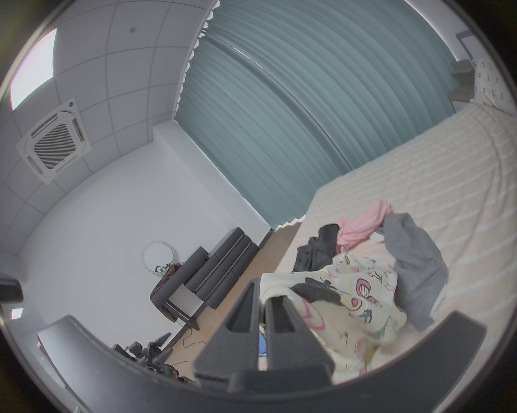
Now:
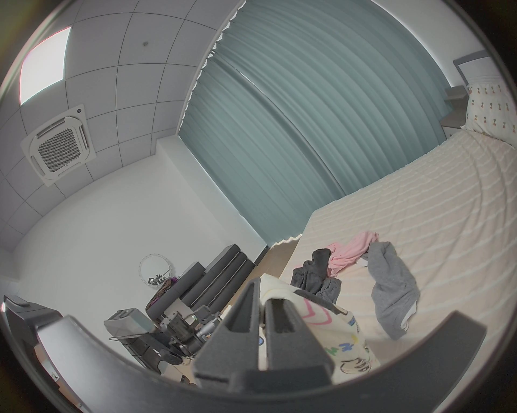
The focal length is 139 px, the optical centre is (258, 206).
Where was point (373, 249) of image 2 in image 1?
[389, 221]
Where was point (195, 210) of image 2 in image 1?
[197, 195]
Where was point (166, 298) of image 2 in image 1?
[170, 284]
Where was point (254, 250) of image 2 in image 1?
[258, 233]
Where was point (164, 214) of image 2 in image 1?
[164, 200]
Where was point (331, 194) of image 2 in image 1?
[336, 169]
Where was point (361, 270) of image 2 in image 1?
[376, 246]
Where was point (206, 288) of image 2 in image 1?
[210, 273]
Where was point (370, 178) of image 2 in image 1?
[377, 151]
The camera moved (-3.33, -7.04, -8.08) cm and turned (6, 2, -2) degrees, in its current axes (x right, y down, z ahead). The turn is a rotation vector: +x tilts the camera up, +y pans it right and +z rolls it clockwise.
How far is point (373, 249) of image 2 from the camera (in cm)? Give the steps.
Same point in image 1: (389, 221)
Lens distortion: too large to triangulate
Depth by eye ≈ 45.8 cm
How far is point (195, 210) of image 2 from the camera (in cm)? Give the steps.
Same point in image 1: (197, 195)
Lens distortion: small
Corrected for the turn = (197, 195) rotated by (-6, -2, 2) degrees = (192, 207)
Shift in x = 192 - 195 = -3 px, too small to triangulate
Depth by eye ≈ 241.7 cm
